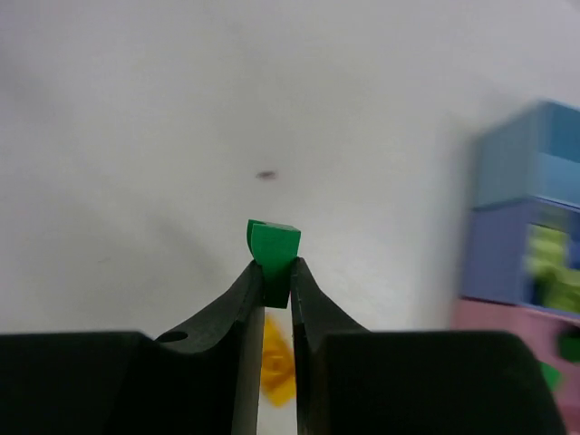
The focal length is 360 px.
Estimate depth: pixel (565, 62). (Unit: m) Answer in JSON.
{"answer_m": 0.346}
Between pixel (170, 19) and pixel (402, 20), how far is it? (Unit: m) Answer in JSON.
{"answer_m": 0.203}
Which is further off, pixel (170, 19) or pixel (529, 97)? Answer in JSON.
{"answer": "pixel (529, 97)"}
